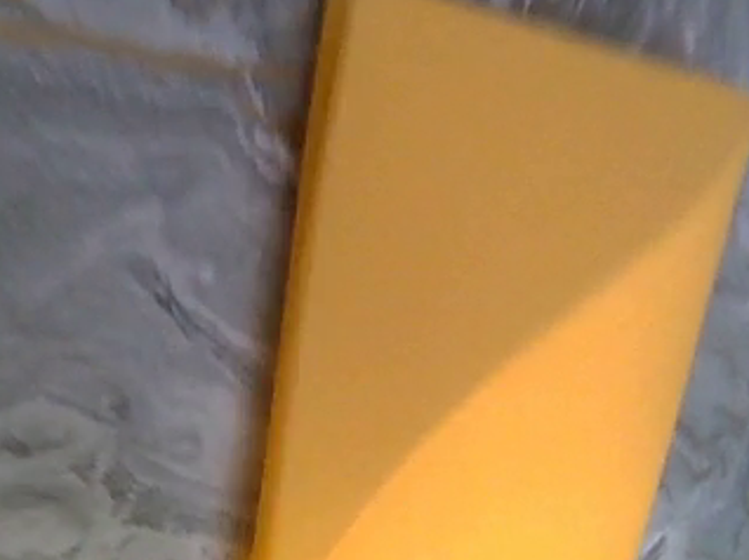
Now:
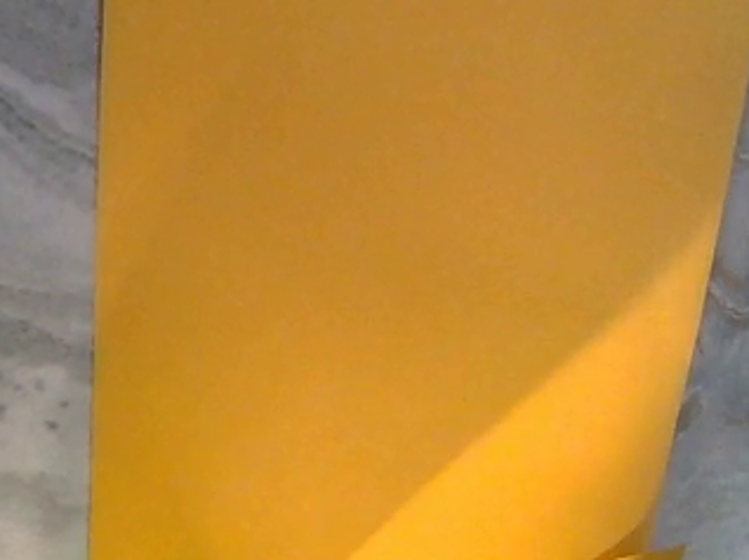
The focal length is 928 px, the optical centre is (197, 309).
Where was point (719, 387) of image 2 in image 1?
[681, 528]
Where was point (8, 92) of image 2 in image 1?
[238, 350]
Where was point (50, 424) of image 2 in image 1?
out of view
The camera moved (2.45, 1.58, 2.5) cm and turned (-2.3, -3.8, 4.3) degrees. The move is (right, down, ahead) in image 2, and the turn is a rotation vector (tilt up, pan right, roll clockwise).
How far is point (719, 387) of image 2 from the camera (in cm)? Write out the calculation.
Match in image 1: (681, 528)
Lens distortion: small
Without the rotation = (681, 528) rotated by (2.3, 3.8, -4.3) degrees = (772, 456)
Disparity in y = 456 - 387 = 69 px
Pixels from centre = 456 - 309 = 147 px
Depth = (focal length * move down - pixels from centre * move ahead) / disparity = (928 * 1.58 - 147 * 2.5) / 69 = (1466.24 - 367.5) / 69 = 1098.74 / 69 = 15.9 cm
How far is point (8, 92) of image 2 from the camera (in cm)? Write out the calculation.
Match in image 1: (238, 350)
Lens distortion: small
Without the rotation = (238, 350) rotated by (2.3, 3.8, -4.3) degrees = (301, 307)
Disparity in x = 301 - 8 = 293 px
Pixels from centre = 301 - 197 = 104 px
Depth = (focal length * move right - pixels from centre * move ahead) / disparity = (928 * 2.45 - 104 * 2.5) / 293 = (2273.6 - 260) / 293 = 2013.6 / 293 = 6.9 cm
